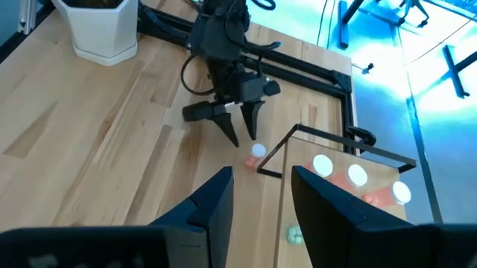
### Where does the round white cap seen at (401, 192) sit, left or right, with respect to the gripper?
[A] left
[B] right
[B]

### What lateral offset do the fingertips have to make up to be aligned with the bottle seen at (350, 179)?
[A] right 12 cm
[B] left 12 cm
[A]

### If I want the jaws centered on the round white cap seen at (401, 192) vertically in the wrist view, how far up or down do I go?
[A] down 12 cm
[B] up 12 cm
[A]

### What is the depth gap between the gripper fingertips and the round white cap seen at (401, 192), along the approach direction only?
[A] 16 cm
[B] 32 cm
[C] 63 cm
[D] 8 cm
[A]

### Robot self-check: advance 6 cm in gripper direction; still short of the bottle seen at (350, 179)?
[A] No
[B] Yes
[B]

